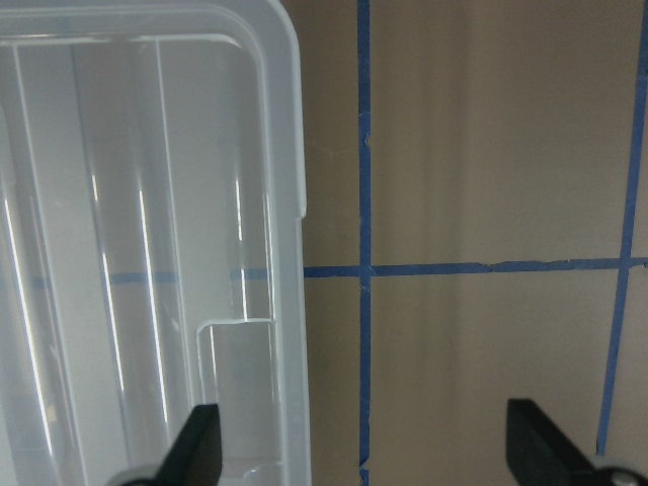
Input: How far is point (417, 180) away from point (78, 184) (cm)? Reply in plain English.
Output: Looks like 28.3 centimeters.
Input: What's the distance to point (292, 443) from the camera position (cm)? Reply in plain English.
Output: Maybe 24.1 centimeters.
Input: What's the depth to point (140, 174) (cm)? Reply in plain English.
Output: Roughly 39.0 centimeters.
